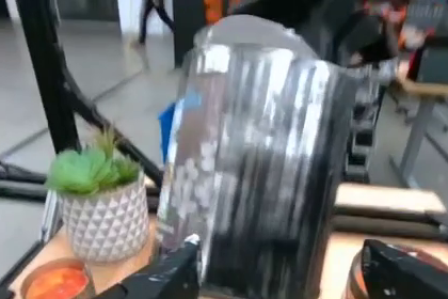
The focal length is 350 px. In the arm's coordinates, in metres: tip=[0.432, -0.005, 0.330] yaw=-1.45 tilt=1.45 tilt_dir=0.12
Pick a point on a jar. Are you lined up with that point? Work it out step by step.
Jar: at (260, 160)
Going straight down, the gripper lands at: (275, 290)
Gap right in the image ≈ -0.007 m
Gap up in the image ≈ 0.018 m
Image right, in the arm's axes = (cos(yaw), sin(yaw)) = (cos(-1.45), sin(-1.45)) = (0.121, -0.993)
Image up, in the arm's axes = (-sin(yaw), cos(yaw)) = (0.993, 0.121)
Move = gap right × image right + gap up × image up = -0.007 × (0.121, -0.993) + 0.018 × (0.993, 0.121) = (0.017, 0.009) m
New position = tip + move = (0.432, -0.005) + (0.017, 0.009) = (0.449, 0.004) m
Distance to move = √(0.017² + 0.009²) = 0.019 m
Lined up (within 0.02 m)? 0.019 < 0.02, so yes
